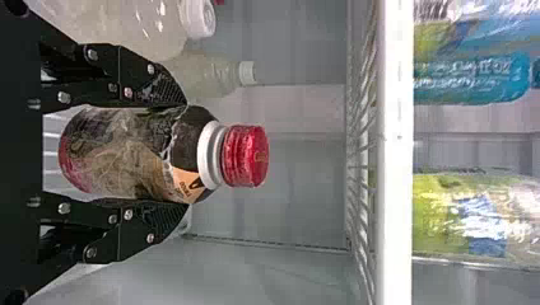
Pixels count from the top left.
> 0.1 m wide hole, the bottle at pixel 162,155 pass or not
yes
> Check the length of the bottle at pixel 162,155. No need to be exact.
Roughly 13 cm at its longest.
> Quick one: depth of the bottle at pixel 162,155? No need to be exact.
I'd say 16 cm.
